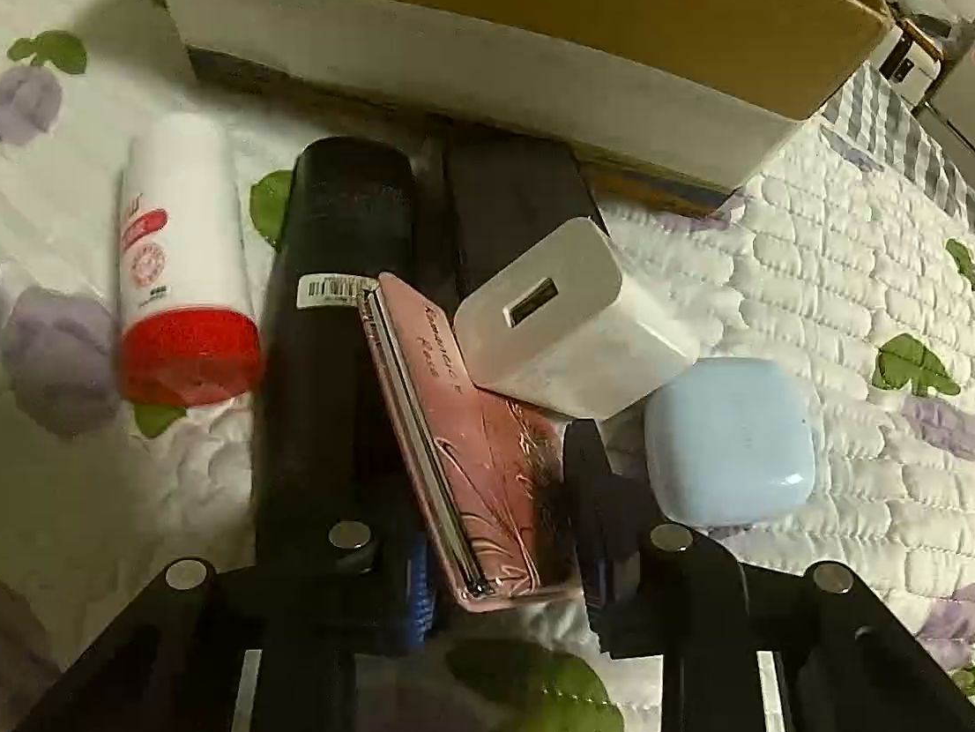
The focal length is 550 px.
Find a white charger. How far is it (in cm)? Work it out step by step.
Position in the image: (572, 317)
Opposite edges: (499, 393), (639, 283)
Span in the image = sqrt((639 - 499)^2 + (393 - 283)^2) = 178 px
Actual span: about 3.6 cm
Depth = focal length * actual span / span in the image = 550 * 3.6 / 178 = 11.1 cm
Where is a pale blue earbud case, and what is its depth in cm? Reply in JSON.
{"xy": [731, 441], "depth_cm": 12.6}
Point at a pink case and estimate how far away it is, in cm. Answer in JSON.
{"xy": [484, 459], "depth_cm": 9.5}
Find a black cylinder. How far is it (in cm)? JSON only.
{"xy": [334, 317], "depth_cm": 12.8}
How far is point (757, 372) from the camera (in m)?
0.14
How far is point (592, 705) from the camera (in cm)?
9.2
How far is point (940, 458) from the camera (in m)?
0.14
